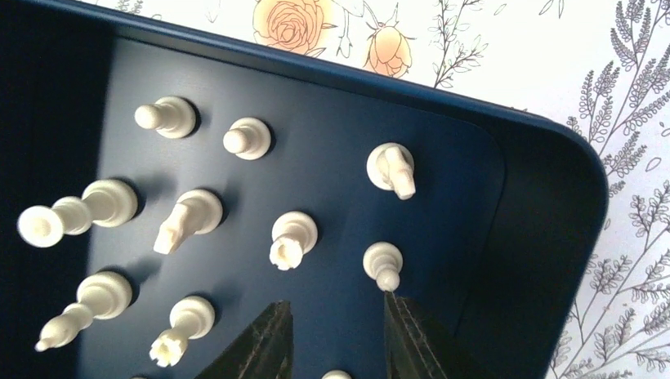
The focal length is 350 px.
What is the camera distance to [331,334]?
151 mm

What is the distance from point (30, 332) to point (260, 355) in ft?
0.492

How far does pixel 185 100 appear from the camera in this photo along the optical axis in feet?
0.445

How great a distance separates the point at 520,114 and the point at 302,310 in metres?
0.113

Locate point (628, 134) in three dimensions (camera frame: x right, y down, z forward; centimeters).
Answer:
(11.7, -2.2, 13.8)

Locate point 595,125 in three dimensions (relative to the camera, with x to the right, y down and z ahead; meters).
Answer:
(0.103, -0.025, 0.137)

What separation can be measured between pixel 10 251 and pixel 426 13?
0.187 meters

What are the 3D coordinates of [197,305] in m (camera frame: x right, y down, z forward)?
(-0.057, 0.048, 0.144)

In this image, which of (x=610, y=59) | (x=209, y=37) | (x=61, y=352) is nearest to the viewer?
(x=209, y=37)

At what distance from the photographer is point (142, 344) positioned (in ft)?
0.500

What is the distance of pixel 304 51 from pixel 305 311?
0.347 ft

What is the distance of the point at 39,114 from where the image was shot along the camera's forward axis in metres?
0.136

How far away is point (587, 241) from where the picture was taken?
0.279ft

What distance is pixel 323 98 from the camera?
13.5 cm

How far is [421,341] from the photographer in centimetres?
6.9

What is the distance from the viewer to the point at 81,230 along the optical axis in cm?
11.7

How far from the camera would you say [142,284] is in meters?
0.148

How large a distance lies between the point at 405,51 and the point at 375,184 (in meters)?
0.052

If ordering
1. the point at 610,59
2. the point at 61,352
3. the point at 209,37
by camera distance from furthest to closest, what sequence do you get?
1. the point at 61,352
2. the point at 610,59
3. the point at 209,37

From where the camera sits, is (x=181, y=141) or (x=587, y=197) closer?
(x=587, y=197)

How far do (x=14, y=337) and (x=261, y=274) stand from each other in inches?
4.34

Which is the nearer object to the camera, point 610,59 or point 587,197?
point 587,197
